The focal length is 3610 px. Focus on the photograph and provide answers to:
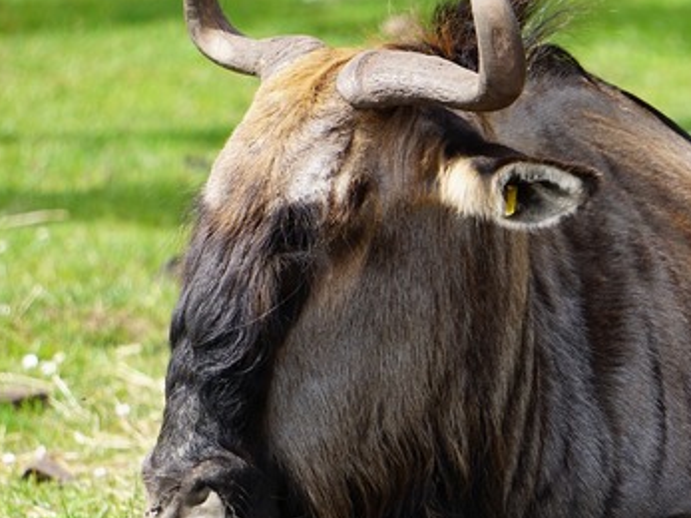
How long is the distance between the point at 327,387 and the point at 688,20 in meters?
28.3

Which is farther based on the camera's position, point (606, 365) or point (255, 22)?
point (255, 22)

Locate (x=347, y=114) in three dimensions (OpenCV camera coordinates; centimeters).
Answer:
(1, -37, 937)

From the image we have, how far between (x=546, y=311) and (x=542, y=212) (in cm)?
108

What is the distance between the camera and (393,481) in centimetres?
949

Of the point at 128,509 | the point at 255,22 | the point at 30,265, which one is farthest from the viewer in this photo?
the point at 255,22

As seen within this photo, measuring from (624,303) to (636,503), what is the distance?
65 cm

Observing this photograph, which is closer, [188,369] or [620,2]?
[188,369]

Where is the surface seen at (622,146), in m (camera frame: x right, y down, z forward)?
(0.83, -0.34, 10.81)

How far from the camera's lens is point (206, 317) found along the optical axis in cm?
903

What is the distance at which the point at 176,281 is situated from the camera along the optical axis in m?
19.9

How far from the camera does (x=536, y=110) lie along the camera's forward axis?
416 inches

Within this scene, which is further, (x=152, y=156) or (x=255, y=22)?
(x=255, y=22)

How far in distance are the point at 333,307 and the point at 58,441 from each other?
5.91 meters

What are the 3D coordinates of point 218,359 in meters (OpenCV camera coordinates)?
(-0.32, 0.25, 8.99)

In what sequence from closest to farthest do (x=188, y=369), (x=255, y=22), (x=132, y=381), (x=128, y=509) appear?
(x=188, y=369), (x=128, y=509), (x=132, y=381), (x=255, y=22)

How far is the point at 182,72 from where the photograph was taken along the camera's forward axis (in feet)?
110

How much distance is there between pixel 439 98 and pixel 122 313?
392 inches

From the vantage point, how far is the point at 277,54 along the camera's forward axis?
10.4 metres

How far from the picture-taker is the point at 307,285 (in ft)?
30.0

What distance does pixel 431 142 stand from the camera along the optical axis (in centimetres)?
931

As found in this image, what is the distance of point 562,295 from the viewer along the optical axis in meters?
10.0

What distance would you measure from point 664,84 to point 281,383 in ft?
75.6
